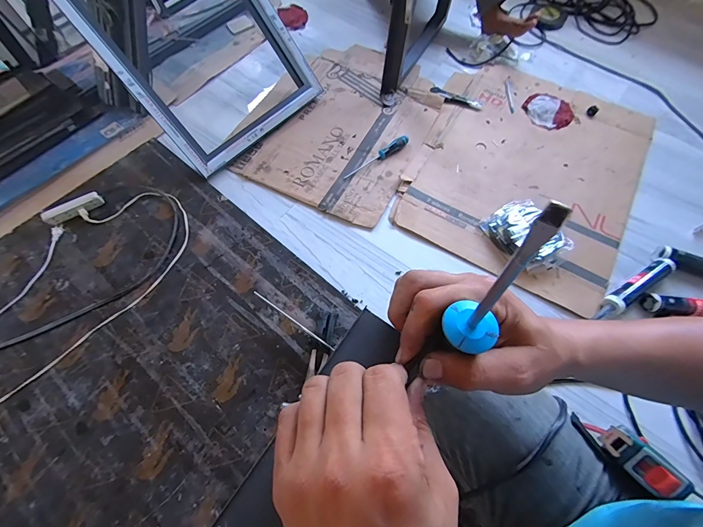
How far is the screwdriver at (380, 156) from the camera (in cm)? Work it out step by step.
Opposite edges: (344, 179), (406, 135)
Physical size across the line of sight ≈ 23.9 cm
Apparent size = √((406 - 344)² + (179 - 135)²) = 76 px
Focal length ≈ 340 px
Distance from the camera = focal length × physical size / apparent size = 340 × 23.9 / 76 = 106.9 cm
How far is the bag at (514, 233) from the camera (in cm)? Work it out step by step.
Opposite edges: (499, 208), (556, 267)
Physical size across the line of sight ≈ 22.6 cm
Apparent size = √((556 - 499)² + (267 - 208)²) = 82 px
Distance from the camera = focal length × physical size / apparent size = 340 × 22.6 / 82 = 93.7 cm
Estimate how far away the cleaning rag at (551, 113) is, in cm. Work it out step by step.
Opposite edges: (524, 102), (572, 121)
Physical size across the line of sight ≈ 17.7 cm
Apparent size = √((572 - 524)² + (121 - 102)²) = 52 px
Distance from the camera = focal length × physical size / apparent size = 340 × 17.7 / 52 = 115.7 cm
